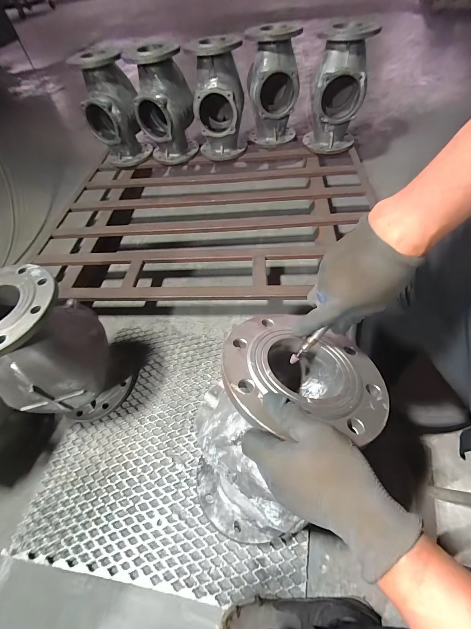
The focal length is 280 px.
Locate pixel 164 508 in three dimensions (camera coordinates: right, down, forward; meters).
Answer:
(-0.155, 0.423, 0.601)

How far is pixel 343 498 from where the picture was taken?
0.218m

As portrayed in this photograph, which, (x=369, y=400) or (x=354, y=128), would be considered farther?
(x=354, y=128)

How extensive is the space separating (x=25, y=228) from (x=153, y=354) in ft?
2.846

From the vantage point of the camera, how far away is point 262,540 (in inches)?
19.57

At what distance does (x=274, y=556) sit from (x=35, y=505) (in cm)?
53.7

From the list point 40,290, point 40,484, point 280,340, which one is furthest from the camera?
point 40,484

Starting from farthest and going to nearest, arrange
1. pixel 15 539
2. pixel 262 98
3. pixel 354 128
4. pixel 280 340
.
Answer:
pixel 354 128, pixel 262 98, pixel 15 539, pixel 280 340

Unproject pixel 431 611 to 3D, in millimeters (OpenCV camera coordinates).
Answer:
(124, 188, 175)

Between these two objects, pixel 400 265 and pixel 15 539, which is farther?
pixel 15 539

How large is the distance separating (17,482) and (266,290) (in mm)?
782

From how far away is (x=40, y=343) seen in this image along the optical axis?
51.7cm

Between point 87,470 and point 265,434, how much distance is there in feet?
1.964

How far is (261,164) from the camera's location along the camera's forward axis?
1.370 m

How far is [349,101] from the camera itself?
3.686 feet

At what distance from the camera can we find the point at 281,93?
1180 mm

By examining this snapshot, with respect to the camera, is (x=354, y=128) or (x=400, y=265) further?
(x=354, y=128)

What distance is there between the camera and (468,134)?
0.250 m

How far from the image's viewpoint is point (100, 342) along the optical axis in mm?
696

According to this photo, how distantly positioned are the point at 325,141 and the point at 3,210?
4.481ft

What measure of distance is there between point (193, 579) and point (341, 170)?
1356 millimetres

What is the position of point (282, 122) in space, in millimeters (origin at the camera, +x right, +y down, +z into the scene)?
(211, -867, 1245)

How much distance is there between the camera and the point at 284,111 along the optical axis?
122.3 centimetres
